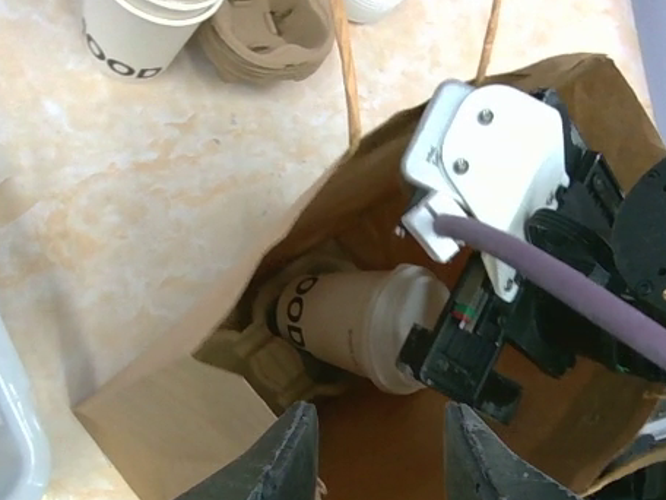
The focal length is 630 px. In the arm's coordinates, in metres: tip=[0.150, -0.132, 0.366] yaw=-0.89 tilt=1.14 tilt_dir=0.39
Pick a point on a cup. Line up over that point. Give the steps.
Cup: at (349, 315)
Spot straight below the gripper: (118, 442)
Error right in the image ≈ 0.119 m
Error up in the image ≈ 0.084 m
Image right, in the arm's axes = (cos(yaw), sin(yaw)) = (cos(-0.89), sin(-0.89)) = (0.629, -0.777)
Image up, in the arm's axes = (-sin(yaw), cos(yaw)) = (0.777, 0.629)
Move = error right × image right + error up × image up = 0.119 × (0.629, -0.777) + 0.084 × (0.777, 0.629) = (0.140, -0.040) m
Goal = tip + move = (0.150, -0.132) + (0.140, -0.040) = (0.290, -0.172) m
Distance to move = √(0.140² + (-0.040)²) = 0.146 m
Lined up already (within 0.02 m)? 0.146 ≥ 0.02, so no
